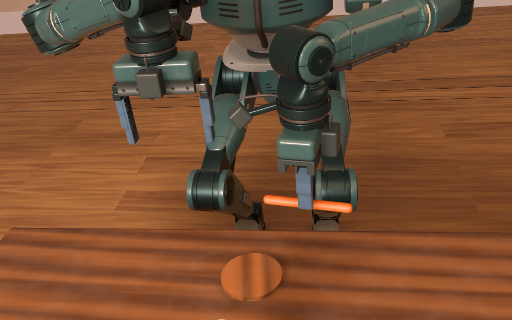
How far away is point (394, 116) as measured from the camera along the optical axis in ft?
7.384

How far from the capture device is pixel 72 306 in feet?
2.485

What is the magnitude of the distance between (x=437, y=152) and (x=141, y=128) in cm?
138.6

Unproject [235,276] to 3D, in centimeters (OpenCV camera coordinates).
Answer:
(-3.3, 18.8, 77.1)

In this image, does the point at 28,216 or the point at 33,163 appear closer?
the point at 28,216

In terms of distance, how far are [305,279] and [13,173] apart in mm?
1778

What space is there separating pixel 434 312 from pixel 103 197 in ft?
4.841

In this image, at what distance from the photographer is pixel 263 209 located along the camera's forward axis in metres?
1.724

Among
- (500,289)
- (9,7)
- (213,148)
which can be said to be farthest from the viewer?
(9,7)

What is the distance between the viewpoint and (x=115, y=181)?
1.978 meters

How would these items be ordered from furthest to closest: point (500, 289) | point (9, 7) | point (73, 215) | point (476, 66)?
point (9, 7), point (476, 66), point (73, 215), point (500, 289)

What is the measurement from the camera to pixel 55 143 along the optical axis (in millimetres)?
2328

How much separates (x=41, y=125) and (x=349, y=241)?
7.074ft

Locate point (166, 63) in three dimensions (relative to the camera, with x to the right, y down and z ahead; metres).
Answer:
(-0.119, -0.128, 0.636)

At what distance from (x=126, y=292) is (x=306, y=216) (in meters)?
0.974

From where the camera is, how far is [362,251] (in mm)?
805

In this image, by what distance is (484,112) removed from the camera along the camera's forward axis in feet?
7.232

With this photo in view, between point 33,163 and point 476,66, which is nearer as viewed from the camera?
point 33,163

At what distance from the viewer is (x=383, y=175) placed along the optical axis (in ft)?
6.038

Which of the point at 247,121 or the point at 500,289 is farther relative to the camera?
the point at 500,289

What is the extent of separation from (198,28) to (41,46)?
3182 mm

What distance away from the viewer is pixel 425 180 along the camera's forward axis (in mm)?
1787

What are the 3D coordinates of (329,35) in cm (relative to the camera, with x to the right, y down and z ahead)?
(8.8, -14.8, 57.0)
